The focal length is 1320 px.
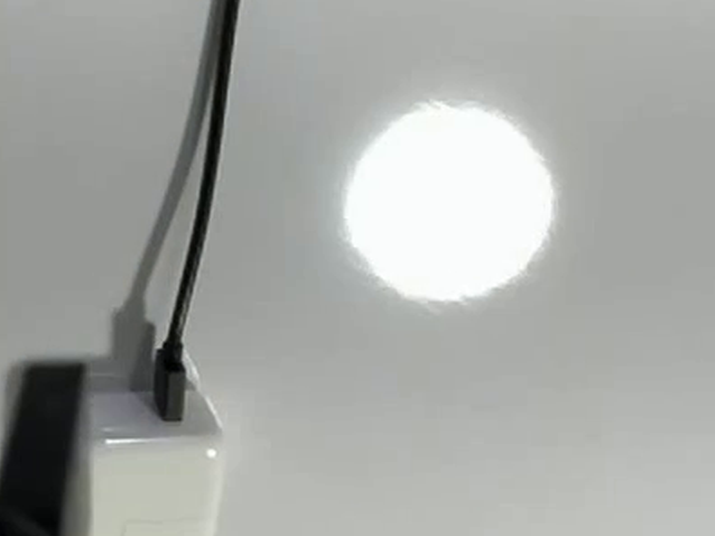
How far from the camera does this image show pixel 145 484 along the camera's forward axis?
366 millimetres

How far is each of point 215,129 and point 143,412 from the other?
8.3cm

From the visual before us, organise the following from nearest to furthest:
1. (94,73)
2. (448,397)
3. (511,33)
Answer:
(94,73), (511,33), (448,397)

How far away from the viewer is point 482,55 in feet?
1.226

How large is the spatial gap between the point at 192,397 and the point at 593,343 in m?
0.132

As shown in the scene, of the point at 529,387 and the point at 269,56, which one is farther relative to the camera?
the point at 529,387

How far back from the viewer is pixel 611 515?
465 millimetres

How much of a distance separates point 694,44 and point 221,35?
140 millimetres

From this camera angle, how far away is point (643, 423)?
45.1cm

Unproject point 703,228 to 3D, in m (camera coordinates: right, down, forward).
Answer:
(0.106, -0.012, 0.424)

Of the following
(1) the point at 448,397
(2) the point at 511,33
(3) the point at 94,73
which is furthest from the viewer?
(1) the point at 448,397

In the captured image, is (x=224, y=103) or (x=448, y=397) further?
(x=448, y=397)

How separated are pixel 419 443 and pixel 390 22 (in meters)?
0.139

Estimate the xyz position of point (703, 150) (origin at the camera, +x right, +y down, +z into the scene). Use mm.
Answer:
(103, -35, 412)

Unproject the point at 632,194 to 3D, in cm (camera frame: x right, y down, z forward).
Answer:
(8.2, -2.2, 41.0)

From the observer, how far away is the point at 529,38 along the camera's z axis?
376 mm

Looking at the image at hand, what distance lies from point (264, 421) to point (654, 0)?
0.545 ft

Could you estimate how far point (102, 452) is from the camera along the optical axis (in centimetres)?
35.8

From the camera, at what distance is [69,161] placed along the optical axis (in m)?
0.347

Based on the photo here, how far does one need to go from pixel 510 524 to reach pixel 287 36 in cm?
19.1

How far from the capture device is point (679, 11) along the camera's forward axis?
38.8cm

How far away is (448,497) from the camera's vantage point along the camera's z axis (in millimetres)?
439
